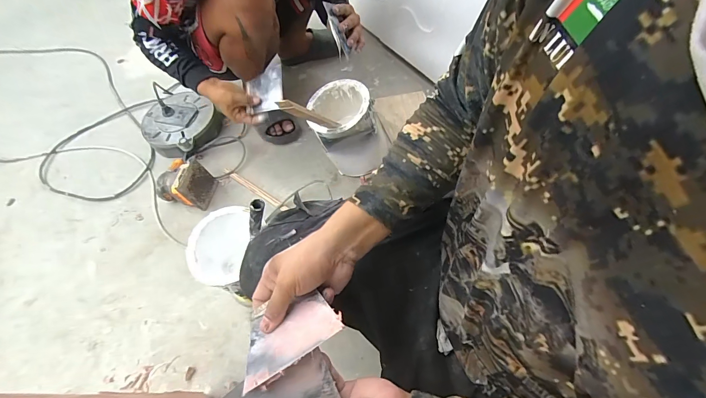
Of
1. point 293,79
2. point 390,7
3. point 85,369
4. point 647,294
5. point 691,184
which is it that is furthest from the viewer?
point 293,79

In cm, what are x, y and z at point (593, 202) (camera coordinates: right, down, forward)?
(15.2, 0.2, 21.4)

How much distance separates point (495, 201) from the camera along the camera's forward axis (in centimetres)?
29.6

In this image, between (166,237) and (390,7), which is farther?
(390,7)

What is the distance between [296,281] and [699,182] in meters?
0.316

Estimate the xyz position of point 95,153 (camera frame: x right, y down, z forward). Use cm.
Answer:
(-81.4, -14.3, 107.0)

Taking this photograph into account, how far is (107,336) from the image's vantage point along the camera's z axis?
78.8 centimetres

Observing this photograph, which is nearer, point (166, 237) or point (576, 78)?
point (576, 78)

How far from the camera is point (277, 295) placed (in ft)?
1.172

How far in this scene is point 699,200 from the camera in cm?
16.3

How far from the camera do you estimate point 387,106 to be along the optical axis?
106.9cm

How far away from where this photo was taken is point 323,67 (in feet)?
3.976

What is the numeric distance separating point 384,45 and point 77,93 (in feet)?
3.641

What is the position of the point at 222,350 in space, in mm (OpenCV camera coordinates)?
(-292, 340, 758)

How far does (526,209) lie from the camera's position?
0.882 ft

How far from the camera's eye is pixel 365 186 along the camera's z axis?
41.1cm

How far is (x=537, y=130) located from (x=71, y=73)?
162.1cm

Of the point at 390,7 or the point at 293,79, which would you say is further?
the point at 293,79

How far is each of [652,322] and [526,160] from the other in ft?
0.411

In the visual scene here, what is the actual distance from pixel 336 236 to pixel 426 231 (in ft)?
0.608

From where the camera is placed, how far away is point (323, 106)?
869mm

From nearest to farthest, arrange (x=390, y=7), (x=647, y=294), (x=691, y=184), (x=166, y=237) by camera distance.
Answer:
1. (x=691, y=184)
2. (x=647, y=294)
3. (x=166, y=237)
4. (x=390, y=7)

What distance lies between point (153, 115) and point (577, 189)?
3.792 ft
